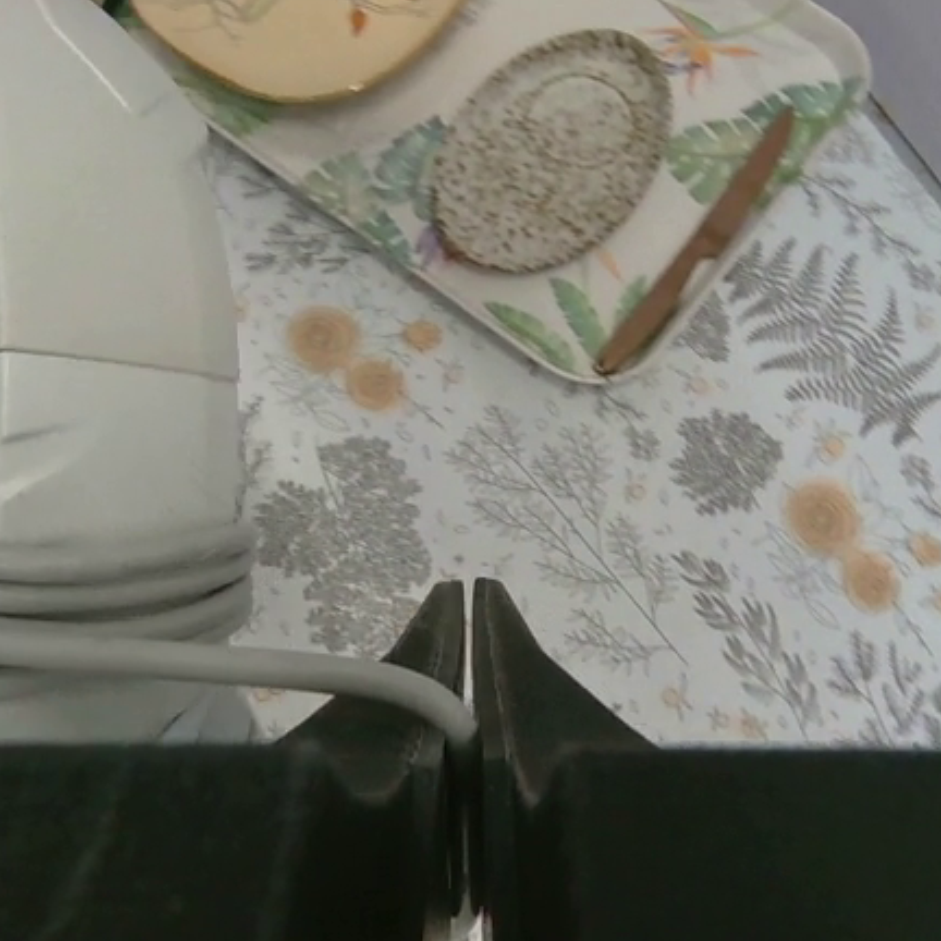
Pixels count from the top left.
how wide would u say the speckled dish at (547,162) is
(A) 19.9 cm
(B) 11.7 cm
Answer: (B) 11.7 cm
